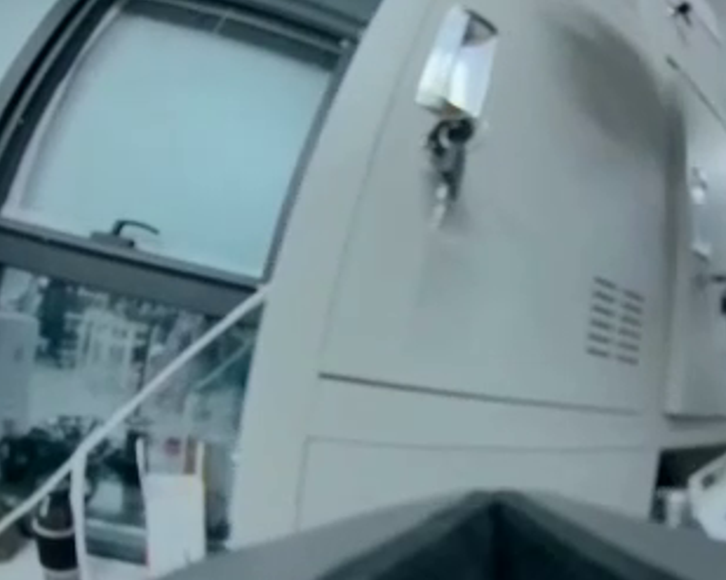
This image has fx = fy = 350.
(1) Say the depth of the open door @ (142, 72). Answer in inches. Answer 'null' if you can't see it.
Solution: null
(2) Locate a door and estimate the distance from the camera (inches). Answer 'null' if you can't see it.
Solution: (515, 233), 8.2 in
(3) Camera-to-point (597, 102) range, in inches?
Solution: 9.7 in
